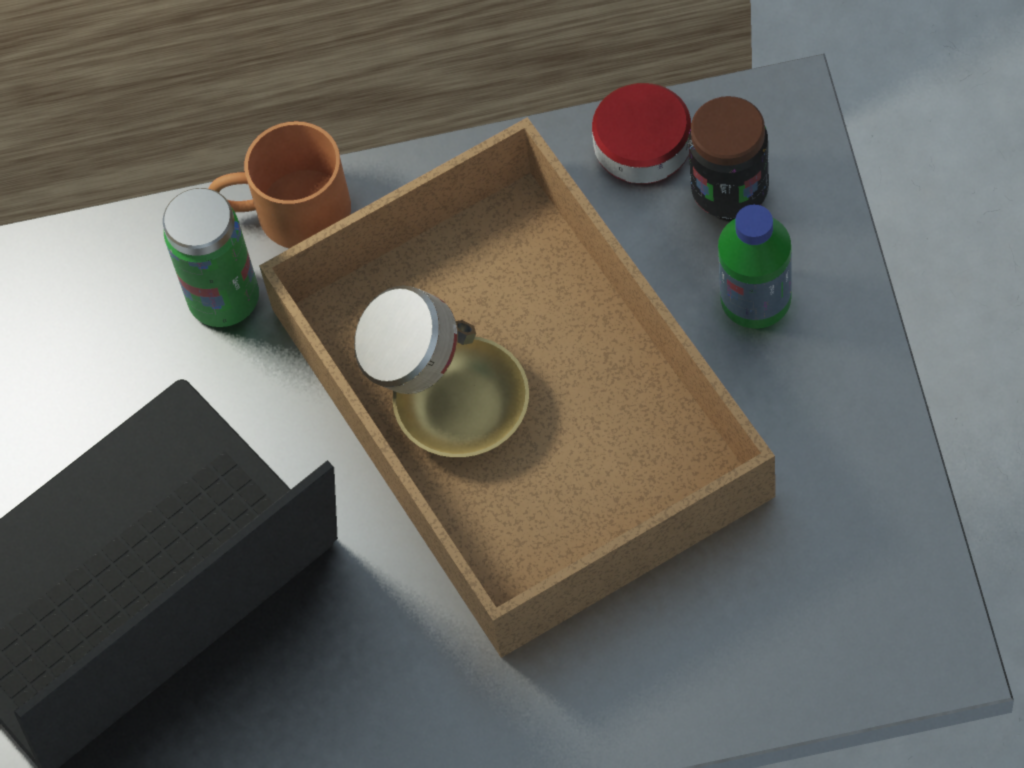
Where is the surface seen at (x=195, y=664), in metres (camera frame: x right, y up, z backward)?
(-0.254, -0.225, -2.515)

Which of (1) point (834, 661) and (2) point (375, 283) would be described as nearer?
(1) point (834, 661)

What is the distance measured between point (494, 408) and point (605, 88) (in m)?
0.85

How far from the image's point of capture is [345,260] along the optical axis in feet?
8.69

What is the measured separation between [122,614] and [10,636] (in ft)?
0.30

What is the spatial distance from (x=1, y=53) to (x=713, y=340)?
34.69 inches

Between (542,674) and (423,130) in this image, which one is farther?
(423,130)

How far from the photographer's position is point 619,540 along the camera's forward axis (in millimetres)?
2454

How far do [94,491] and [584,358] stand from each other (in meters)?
0.42

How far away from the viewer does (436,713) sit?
8.134 feet

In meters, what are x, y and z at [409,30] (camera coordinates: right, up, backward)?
(-0.105, 0.361, -3.204)

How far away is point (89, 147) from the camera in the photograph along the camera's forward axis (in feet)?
10.75

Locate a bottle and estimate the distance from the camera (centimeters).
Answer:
(755, 268), 253.5 centimeters

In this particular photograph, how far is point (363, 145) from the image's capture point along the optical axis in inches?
132.80

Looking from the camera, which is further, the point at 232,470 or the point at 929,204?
the point at 929,204

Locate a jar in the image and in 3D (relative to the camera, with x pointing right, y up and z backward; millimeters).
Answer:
(210, 257), at (-245, 103, -2554)

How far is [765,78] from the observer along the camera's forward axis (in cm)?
273.0

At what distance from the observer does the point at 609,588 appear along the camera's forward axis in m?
2.51

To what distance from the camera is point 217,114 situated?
326.9 cm
